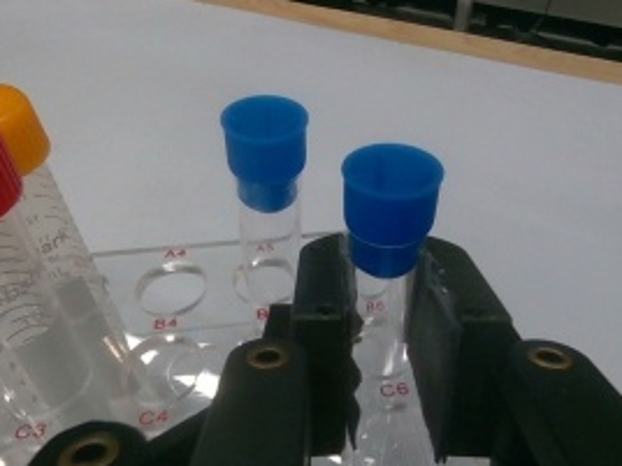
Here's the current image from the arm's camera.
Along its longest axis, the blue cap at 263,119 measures 2 cm.
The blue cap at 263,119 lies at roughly 8 cm from the camera.
